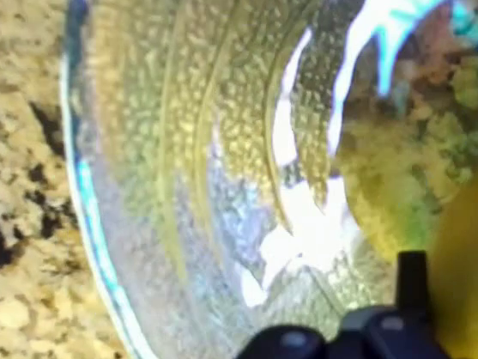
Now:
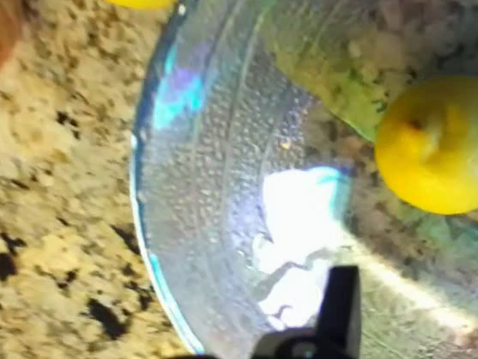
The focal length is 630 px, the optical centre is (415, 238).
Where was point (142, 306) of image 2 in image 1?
[44, 230]
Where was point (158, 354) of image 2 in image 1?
[48, 303]
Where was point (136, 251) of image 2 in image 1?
[57, 150]
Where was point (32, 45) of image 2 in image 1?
out of view
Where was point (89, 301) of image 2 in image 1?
out of view
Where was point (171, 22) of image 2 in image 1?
out of view
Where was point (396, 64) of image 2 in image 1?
out of view
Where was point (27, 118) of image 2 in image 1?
out of view
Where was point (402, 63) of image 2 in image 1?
out of view
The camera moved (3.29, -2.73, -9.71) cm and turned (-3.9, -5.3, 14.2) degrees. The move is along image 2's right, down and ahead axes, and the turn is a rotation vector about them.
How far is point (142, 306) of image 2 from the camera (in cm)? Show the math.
Same point in image 1: (44, 230)
Lens distortion: small
Corrected for the turn = (44, 230) rotated by (3.9, 5.3, -14.2) degrees = (122, 269)
Shift in y = 269 - 306 = -37 px
Pixels from centre = 269 - 238 = 31 px
Depth = (focal length * move down - pixels from centre * move ahead) / shift = (630 * (-2.73) - 31 * (-9.71)) / (-37) = (-1719.9 - (-301.01)) / (-37) = -1418.89 / (-37) = 38.3 cm
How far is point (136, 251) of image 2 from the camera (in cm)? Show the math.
Same point in image 1: (57, 150)
Lens distortion: small
Corrected for the turn = (57, 150) rotated by (3.9, 5.3, -14.2) degrees = (113, 192)
Shift in y = 192 - 251 = -59 px
Pixels from centre = 192 - 238 = -46 px
Depth = (focal length * move down - pixels from centre * move ahead) / shift = (630 * (-2.73) - (-46) * (-9.71)) / (-59) = (-1719.9 - 446.66) / (-59) = -2166.56 / (-59) = 36.7 cm
